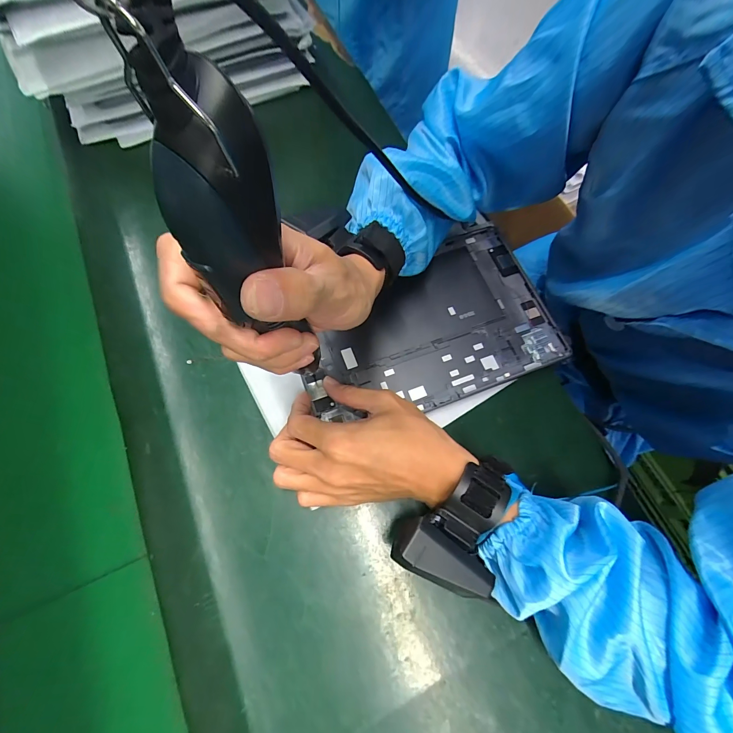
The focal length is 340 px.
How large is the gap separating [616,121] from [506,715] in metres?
0.412

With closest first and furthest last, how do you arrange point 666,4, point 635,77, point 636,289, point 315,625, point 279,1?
point 666,4 → point 635,77 → point 636,289 → point 315,625 → point 279,1

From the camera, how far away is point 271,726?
9.04 inches

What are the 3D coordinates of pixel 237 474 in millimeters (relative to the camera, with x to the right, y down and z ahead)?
(-110, 92, 288)

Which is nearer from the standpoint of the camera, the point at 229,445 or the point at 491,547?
the point at 491,547

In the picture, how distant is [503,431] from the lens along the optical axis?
30.9 cm

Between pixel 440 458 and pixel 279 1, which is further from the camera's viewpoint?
pixel 279 1

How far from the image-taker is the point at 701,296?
18.9 centimetres

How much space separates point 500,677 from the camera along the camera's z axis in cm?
24.9

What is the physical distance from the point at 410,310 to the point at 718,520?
27.0 cm

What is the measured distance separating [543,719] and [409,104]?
0.993 meters

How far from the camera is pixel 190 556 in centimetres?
26.4

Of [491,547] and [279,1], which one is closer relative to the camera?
[491,547]

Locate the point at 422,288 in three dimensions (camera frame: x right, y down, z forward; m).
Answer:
(0.058, -0.082, 0.353)

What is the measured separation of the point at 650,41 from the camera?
0.592 ft

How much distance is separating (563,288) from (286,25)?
0.414 m

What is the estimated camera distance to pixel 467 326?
1.121 feet

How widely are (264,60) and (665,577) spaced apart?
0.603m

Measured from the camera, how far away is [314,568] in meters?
0.264

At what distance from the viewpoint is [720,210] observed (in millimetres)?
195

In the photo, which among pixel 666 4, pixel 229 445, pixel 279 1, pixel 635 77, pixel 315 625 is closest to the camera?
pixel 666 4

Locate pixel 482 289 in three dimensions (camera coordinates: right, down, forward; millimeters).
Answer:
(123, -82, 358)

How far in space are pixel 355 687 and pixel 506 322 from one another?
0.330 metres
